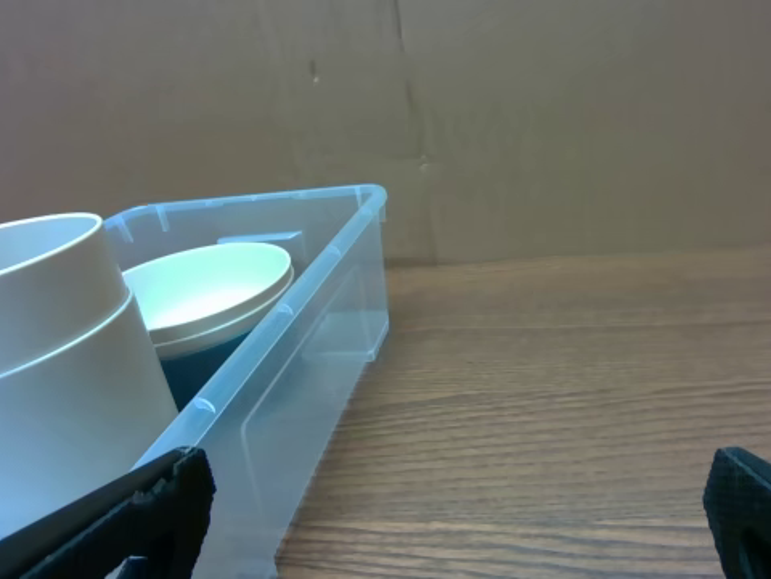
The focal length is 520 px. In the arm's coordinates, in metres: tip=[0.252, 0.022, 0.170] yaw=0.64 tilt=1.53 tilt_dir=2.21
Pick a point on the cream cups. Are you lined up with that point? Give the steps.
Cream cups: pixel (39, 370)
Going straight down, the gripper lands: below the image
Offset right in the image: about -0.139 m
Offset up in the image: about 0.071 m
Image right, in the arm's axes = (cos(yaw), sin(yaw)) = (cos(0.64), sin(0.64)) = (0.802, 0.597)
Image up, in the arm's axes = (-sin(yaw), cos(yaw)) = (-0.597, 0.802)
Move = offset right * image right + offset up * image up = -0.139 * (0.802, 0.597) + 0.071 * (-0.597, 0.802) = (-0.154, -0.026) m
Target = tip + move = (0.252, 0.022) + (-0.154, -0.026) = (0.098, -0.004) m
Length of the move = sqrt((-0.154)^2 + (-0.026)^2) = 0.156 m
Lined up (within 0.02 m)? 0.156 >= 0.02, so no
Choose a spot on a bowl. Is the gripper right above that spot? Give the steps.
Bowl: pixel (206, 290)
Going straight down, the gripper lands: below the image
Offset right in the image: about -0.236 m
Offset up in the image: about 0.345 m
Image right, in the arm's axes = (cos(yaw), sin(yaw)) = (cos(0.64), sin(0.64)) = (0.802, 0.597)
Image up, in the arm's axes = (-sin(yaw), cos(yaw)) = (-0.597, 0.802)
Move = offset right * image right + offset up * image up = -0.236 * (0.802, 0.597) + 0.345 * (-0.597, 0.802) = (-0.395, 0.136) m
Target = tip + move = (0.252, 0.022) + (-0.395, 0.136) = (-0.143, 0.158) m
Length of the move = sqrt((-0.395)^2 + 0.136^2) = 0.418 m
Lined up (within 0.02 m)? 0.418 >= 0.02, so no
